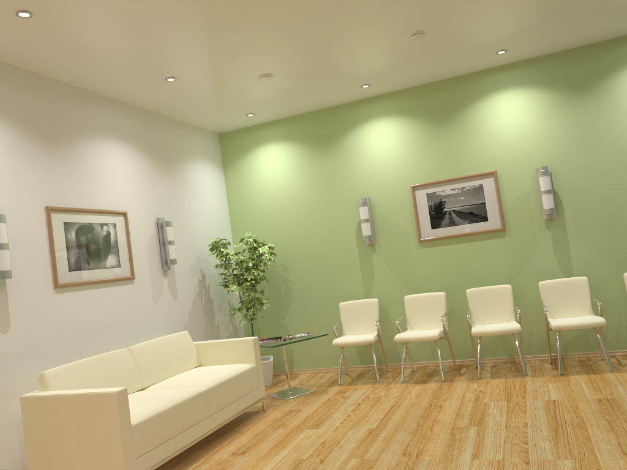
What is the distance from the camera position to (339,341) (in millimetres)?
6123

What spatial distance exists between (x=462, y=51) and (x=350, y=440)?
393cm

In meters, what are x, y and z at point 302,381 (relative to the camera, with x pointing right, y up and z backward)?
(-0.14, -1.78, -6.58)

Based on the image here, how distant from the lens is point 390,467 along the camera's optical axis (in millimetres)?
3580

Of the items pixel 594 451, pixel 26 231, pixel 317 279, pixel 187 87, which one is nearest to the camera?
pixel 594 451

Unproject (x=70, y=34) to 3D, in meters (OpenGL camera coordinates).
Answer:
(-1.83, 1.51, -4.08)

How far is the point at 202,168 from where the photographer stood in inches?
275

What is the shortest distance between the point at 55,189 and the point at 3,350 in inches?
56.0

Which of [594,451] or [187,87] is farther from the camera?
[187,87]

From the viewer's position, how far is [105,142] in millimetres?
5363

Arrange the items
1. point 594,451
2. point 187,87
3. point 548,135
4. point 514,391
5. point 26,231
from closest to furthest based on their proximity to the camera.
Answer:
point 594,451
point 26,231
point 514,391
point 187,87
point 548,135

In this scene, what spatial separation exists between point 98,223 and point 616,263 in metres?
5.31

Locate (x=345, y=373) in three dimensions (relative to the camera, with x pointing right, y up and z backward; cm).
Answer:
(40, -171, -670)

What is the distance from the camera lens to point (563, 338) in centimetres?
596

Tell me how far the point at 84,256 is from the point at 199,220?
2.00 m

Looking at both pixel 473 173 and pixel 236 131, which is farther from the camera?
pixel 236 131

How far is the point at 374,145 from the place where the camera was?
22.1 ft

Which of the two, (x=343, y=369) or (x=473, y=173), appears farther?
(x=343, y=369)

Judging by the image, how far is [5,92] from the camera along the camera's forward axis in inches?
172

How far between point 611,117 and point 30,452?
621 centimetres

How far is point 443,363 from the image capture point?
641cm

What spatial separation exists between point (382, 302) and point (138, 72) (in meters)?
3.79

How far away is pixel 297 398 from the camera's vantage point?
228 inches
